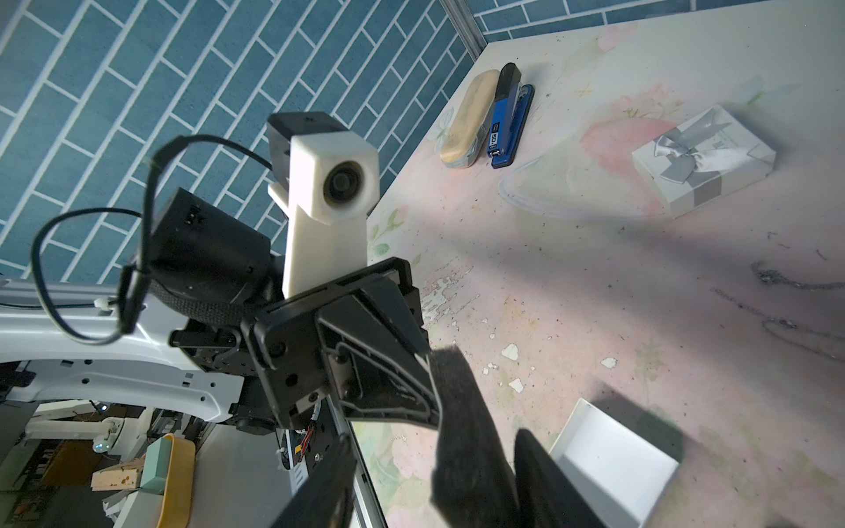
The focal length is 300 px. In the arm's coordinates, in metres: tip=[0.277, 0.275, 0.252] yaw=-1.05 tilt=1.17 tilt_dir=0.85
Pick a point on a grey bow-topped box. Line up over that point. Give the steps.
Grey bow-topped box: pixel (708, 158)
Spot straight below the gripper: (600, 475)
Gap right in the picture ≈ 0.166 m
Gap up in the picture ≈ 0.227 m
Picture right, in the arm's axes = (cos(yaw), sin(yaw)) = (cos(-1.05), sin(-1.05)) = (0.498, -0.867)
Picture up, in the arm's axes = (-sin(yaw), cos(yaw)) = (0.867, 0.498)
Move = gap right × picture right + gap up × picture up = 0.166 × (0.498, -0.867) + 0.227 × (0.867, 0.498) = (0.279, -0.031) m
New position = tip + move = (0.277, 0.275) + (0.279, -0.031) = (0.556, 0.244) m
Length of the move = √(0.279² + (-0.031)²) = 0.281 m
Lined up before the move (within 0.02 m)? 0.281 ≥ 0.02, so no
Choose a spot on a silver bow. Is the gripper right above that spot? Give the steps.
Silver bow: pixel (676, 144)
Spot straight below the gripper: (600, 475)
Gap right in the picture ≈ 0.152 m
Gap up in the picture ≈ 0.255 m
Picture right, in the arm's axes = (cos(yaw), sin(yaw)) = (cos(-1.05), sin(-1.05)) = (0.498, -0.867)
Picture up, in the arm's axes = (-sin(yaw), cos(yaw)) = (0.867, 0.498)
Move = gap right × picture right + gap up × picture up = 0.152 × (0.498, -0.867) + 0.255 × (0.867, 0.498) = (0.297, -0.005) m
New position = tip + move = (0.277, 0.275) + (0.297, -0.005) = (0.574, 0.270) m
Length of the move = √(0.297² + (-0.005)²) = 0.297 m
Lined up (within 0.02 m)? 0.297 ≥ 0.02, so no
